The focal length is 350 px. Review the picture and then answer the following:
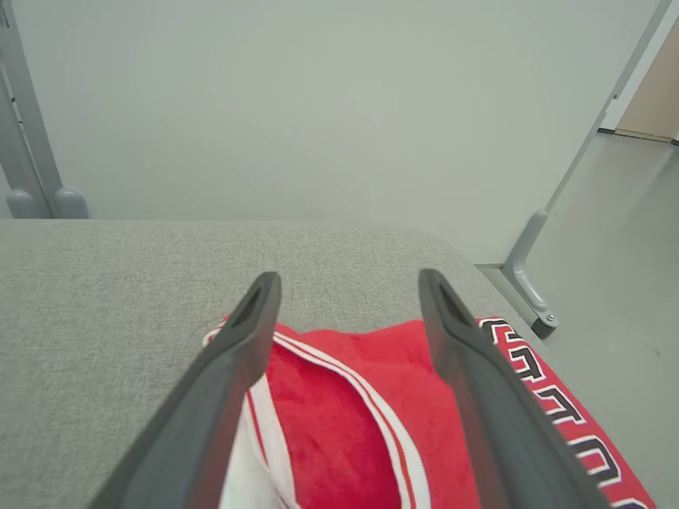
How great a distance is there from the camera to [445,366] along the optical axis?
8.5 cm

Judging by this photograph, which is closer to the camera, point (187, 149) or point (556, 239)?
point (187, 149)

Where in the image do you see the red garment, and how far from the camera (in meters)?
(373,403), 0.163 meters

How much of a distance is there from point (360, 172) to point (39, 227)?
1.580 feet

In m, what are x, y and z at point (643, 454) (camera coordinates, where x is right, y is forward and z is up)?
(0.542, 0.599, -0.358)

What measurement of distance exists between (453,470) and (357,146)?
21.35 inches

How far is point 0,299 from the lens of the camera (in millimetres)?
210

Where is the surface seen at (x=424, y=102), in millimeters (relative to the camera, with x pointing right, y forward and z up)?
(144, 587, 258)

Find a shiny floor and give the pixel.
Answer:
(662,305)

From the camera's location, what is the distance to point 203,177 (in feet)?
1.942

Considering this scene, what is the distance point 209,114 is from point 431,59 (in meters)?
0.357

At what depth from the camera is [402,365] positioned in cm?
20.0

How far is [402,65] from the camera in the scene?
54.5cm

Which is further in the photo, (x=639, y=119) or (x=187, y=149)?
(x=639, y=119)

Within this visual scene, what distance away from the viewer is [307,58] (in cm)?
51.2

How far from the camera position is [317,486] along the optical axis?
0.456 feet

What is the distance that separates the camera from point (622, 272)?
108.7cm

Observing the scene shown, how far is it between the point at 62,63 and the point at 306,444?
0.578 meters

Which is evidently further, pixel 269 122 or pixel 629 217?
pixel 629 217
